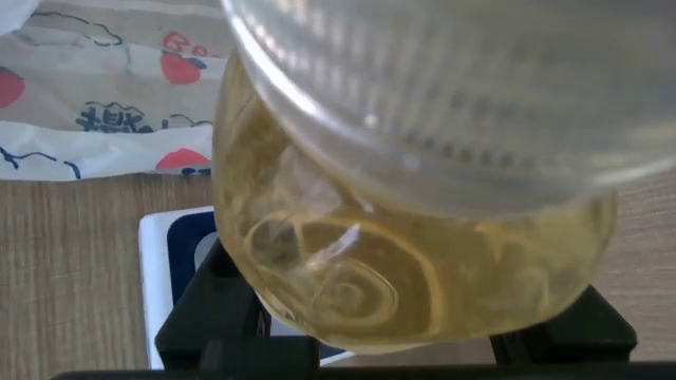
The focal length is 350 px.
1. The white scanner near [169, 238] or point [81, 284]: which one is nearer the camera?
The white scanner near [169, 238].
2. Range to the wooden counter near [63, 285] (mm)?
187 mm.
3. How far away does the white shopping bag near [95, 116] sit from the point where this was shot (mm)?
214 mm.
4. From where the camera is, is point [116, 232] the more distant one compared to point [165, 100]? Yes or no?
No.
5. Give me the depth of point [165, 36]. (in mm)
248 mm.
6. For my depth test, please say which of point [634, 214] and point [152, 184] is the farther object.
Point [634, 214].
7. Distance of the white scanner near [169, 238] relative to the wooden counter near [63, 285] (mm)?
78 mm.
